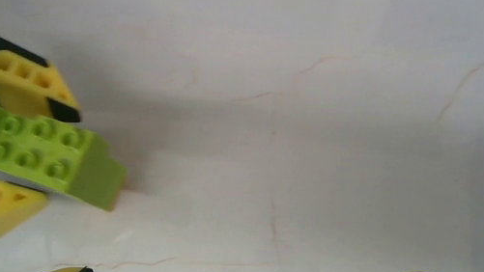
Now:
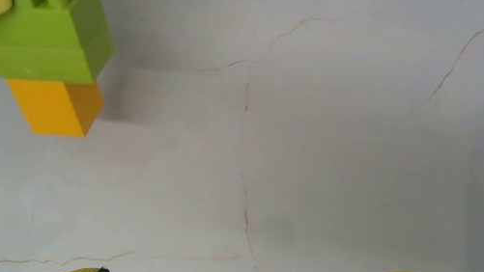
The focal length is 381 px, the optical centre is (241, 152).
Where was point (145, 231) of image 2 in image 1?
[184, 239]
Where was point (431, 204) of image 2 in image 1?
[434, 218]
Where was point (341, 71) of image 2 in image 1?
[355, 102]
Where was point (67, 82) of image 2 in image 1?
moved
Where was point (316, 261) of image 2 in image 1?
[334, 267]
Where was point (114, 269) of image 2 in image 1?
[157, 271]
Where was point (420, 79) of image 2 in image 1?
[424, 109]
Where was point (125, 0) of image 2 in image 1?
[167, 39]
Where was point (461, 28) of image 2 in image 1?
[459, 66]
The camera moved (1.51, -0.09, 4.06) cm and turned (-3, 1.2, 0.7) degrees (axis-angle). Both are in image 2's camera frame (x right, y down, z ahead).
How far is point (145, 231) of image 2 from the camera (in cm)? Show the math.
In image 1: (184, 239)
Lens distortion: small
Corrected for the turn = (184, 239) rotated by (3, -1.2, -0.7) degrees = (177, 219)
Shift in x = 177 - 145 = 32 px
Pixels from centre = 177 - 241 = -64 px
Depth = (focal length · move right - pixels from centre · move ahead) / shift = (381 · 1.51 - (-64) · 4.06) / 32 = (575.31 - (-259.84)) / 32 = 835.15 / 32 = 26.1 cm
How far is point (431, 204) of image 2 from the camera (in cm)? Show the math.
In image 1: (434, 218)
Lens distortion: small
Corrected for the turn = (434, 218) rotated by (3, -1.2, -0.7) degrees = (423, 195)
Shift in y = 195 - 204 = -9 px, too small to triangulate
Estimated depth ≈ 24.0 cm
